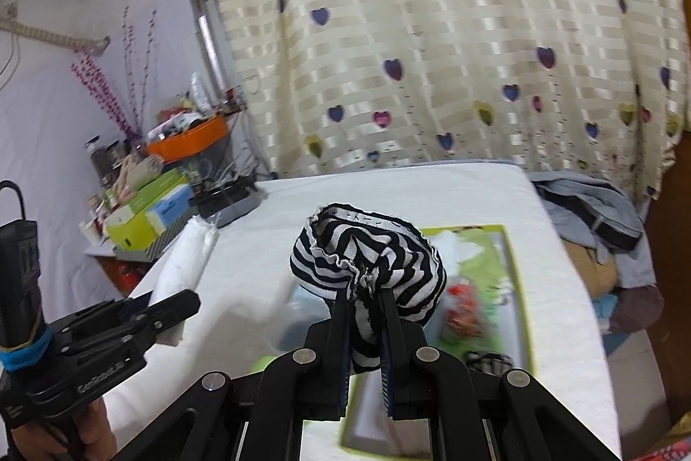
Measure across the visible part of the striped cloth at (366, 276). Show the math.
Actual size: about 5.5 cm
Endpoints: (327, 302), (427, 239)
Size in the image = sqrt((427 - 327)^2 + (302 - 239)^2) = 118 px
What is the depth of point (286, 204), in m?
0.613
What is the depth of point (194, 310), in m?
0.171
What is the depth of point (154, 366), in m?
0.305
